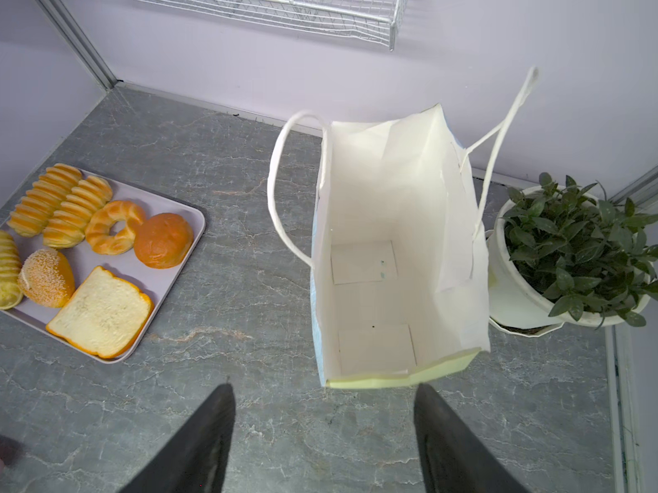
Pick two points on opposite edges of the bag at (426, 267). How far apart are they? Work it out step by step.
Real span ~ 20.9 cm
Opposite edges: (399, 120), (446, 374)
Span in the image = sqrt((446 - 399)**2 + (374 - 120)**2) = 258 px
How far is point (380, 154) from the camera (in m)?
0.303
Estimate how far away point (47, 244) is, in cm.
49.3
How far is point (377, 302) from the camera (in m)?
0.452
